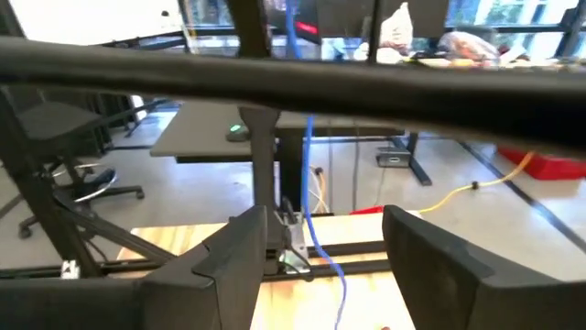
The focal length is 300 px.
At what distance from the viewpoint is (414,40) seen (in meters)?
2.929

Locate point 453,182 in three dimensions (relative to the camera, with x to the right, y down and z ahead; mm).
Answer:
(1184, 129, 2249)

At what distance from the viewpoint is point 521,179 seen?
2.288 metres

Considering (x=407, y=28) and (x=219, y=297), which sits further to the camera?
(x=407, y=28)

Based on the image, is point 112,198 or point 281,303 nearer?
point 281,303

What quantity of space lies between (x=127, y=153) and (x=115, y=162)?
0.146 m

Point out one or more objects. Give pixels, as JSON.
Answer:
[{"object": "wire", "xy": [306, 200]}]

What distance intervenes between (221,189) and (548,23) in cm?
372.8

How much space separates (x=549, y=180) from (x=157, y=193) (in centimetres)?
293.9

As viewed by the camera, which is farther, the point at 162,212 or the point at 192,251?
the point at 162,212

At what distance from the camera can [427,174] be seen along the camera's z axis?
2.323 meters

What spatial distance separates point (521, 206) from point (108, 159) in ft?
10.301

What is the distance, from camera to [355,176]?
92.04 inches

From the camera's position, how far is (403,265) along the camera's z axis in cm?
8.9

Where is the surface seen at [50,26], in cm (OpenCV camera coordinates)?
(-163.8, -92.2, 193.6)

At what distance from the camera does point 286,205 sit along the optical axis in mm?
788

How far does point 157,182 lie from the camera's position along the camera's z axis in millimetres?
2172

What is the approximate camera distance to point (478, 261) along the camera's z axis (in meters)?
0.064
